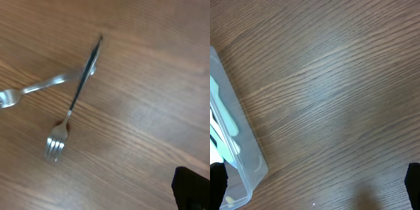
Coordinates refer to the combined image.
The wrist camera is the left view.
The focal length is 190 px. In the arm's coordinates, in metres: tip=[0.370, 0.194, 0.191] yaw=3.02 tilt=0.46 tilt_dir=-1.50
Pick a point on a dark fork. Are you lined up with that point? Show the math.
Dark fork: pixel (72, 105)
Going straight down, the gripper lands at: (92, 127)
Error right in the picture ≈ -0.032 m
Error up in the picture ≈ 0.033 m
Picture right, in the arm's axes = (cos(yaw), sin(yaw)) = (cos(3.02), sin(3.02)) = (-0.993, 0.121)
Picture up, in the arm's axes = (-sin(yaw), cos(yaw)) = (-0.121, -0.993)
Move = error right * picture right + error up * picture up = -0.032 * (-0.993, 0.121) + 0.033 * (-0.121, -0.993) = (0.028, -0.037) m
Goal = tip + move = (0.370, 0.194) + (0.028, -0.037) = (0.398, 0.157) m
Distance to move = sqrt(0.028^2 + (-0.037)^2) = 0.046 m
Lined up (within 0.02 m)? 0.046 >= 0.02, so no
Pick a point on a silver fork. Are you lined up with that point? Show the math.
Silver fork: pixel (31, 88)
Going straight down, the gripper lands at: (92, 127)
Error right in the picture ≈ -0.096 m
Error up in the picture ≈ 0.059 m
Picture right, in the arm's axes = (cos(yaw), sin(yaw)) = (cos(3.02), sin(3.02)) = (-0.993, 0.121)
Picture up, in the arm's axes = (-sin(yaw), cos(yaw)) = (-0.121, -0.993)
Move = error right * picture right + error up * picture up = -0.096 * (-0.993, 0.121) + 0.059 * (-0.121, -0.993) = (0.088, -0.070) m
Goal = tip + move = (0.370, 0.194) + (0.088, -0.070) = (0.458, 0.124) m
Distance to move = sqrt(0.088^2 + (-0.070)^2) = 0.112 m
Lined up (within 0.02 m)? 0.112 >= 0.02, so no
